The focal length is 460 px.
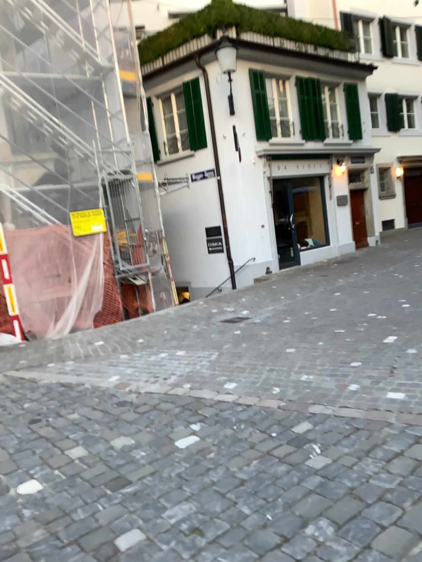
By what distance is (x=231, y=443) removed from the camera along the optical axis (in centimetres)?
304

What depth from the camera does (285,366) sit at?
448 cm

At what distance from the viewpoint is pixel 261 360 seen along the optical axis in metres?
4.81

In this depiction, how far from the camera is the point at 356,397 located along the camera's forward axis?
3.49 metres

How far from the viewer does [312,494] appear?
2.35 meters

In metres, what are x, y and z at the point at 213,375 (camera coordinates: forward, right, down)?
(4.55, 0.03, 0.99)

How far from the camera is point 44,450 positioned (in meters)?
3.31

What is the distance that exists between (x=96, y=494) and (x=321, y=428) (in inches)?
58.0

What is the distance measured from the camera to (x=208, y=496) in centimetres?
245

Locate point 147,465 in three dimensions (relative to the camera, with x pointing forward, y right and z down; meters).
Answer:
(2.90, -0.39, 1.19)

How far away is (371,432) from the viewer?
9.59 ft

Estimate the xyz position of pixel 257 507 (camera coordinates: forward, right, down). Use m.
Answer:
(2.30, 0.23, 1.15)

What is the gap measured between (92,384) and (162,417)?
1.36 meters

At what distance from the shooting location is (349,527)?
2.06m

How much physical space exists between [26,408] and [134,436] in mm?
1422
